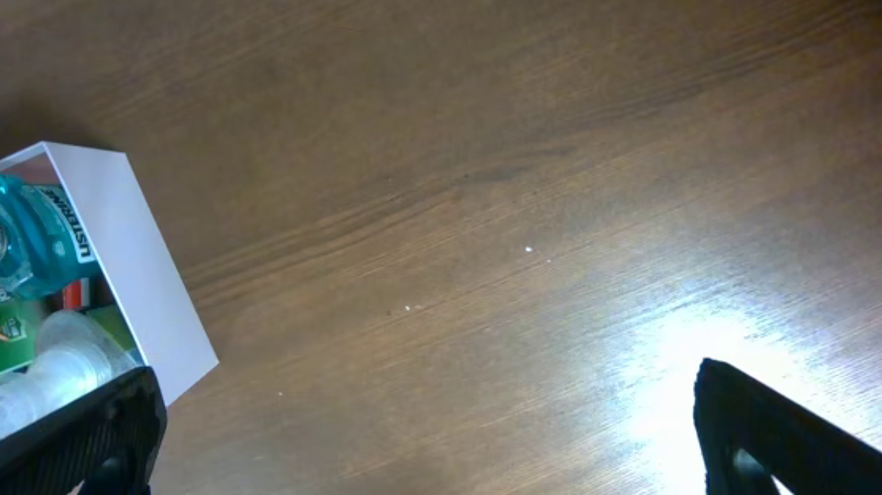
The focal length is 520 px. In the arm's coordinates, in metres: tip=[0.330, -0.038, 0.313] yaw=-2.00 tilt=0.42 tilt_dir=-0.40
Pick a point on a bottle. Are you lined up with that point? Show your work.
Bottle: at (10, 234)
Spot straight below the gripper: (415, 248)
Offset right in the picture ≈ -0.226 m
Offset up in the picture ≈ 0.016 m
Picture right, in the arm's axes = (cos(yaw), sin(yaw)) = (cos(-2.00), sin(-2.00)) = (-0.416, -0.909)
Picture up, in the arm's axes = (-sin(yaw), cos(yaw)) = (0.909, -0.416)
Move = offset right · picture right + offset up · picture up = -0.226 · (-0.416, -0.909) + 0.016 · (0.909, -0.416) = (0.109, 0.199) m
New position = tip + move = (0.330, -0.038) + (0.109, 0.199) = (0.439, 0.161) m
Length of the move = √(0.109² + 0.199²) = 0.227 m
Lined up (within 0.02 m)? 0.227 ≥ 0.02, so no
